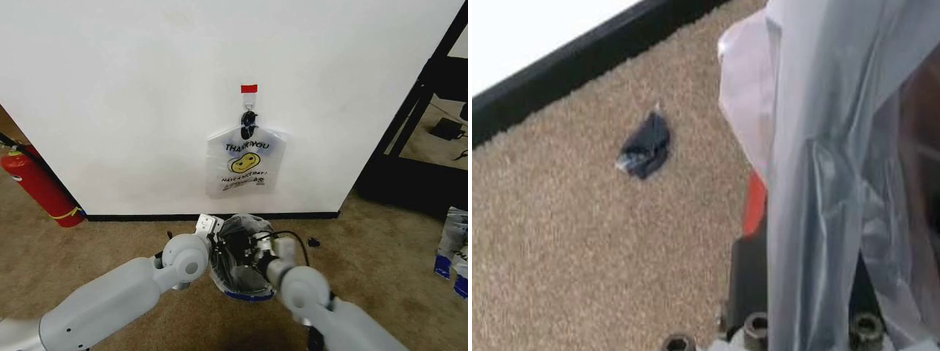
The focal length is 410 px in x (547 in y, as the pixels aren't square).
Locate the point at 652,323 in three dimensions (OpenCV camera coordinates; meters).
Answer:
(-0.052, 0.113, 0.420)

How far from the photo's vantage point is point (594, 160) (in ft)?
1.551

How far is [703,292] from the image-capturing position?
0.419 m

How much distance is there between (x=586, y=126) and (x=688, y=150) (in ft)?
0.387

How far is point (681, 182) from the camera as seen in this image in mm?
452

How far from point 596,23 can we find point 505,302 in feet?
0.783

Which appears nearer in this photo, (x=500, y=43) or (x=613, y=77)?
(x=500, y=43)

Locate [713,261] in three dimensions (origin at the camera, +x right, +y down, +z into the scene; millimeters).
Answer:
(10, 67, 425)

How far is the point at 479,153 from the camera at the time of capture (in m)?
0.496

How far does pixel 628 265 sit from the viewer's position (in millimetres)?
439

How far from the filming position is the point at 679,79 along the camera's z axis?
0.480m

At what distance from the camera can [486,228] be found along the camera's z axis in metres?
0.474

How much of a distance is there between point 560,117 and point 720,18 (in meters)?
0.200

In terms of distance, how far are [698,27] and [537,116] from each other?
198mm

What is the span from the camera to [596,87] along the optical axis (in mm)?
493

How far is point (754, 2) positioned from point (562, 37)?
0.205 meters

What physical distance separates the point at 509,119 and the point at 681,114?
7.46 inches

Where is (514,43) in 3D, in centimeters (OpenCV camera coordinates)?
(-18.2, -9.4, 43.1)

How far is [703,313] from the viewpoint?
1.354 feet

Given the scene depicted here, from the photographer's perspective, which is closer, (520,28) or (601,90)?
(520,28)
